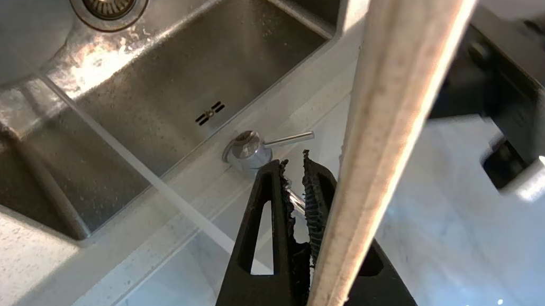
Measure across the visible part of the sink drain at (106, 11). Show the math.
Physical span ≈ 9.6 cm
Edge pixels: (75, 11), (142, 11)
Apparent span = 142 - 75 = 67 px
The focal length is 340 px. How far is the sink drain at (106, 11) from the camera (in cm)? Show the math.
Distance from the camera = focal length * physical span / apparent span = 340 * 9.6 / 67 = 48.7 cm
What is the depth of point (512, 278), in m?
0.541
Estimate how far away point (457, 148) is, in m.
0.630
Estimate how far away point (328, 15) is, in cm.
56.6
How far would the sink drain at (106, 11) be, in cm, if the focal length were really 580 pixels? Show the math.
Distance from the camera = focal length * physical span / apparent span = 580 * 9.6 / 67 = 83.1 cm
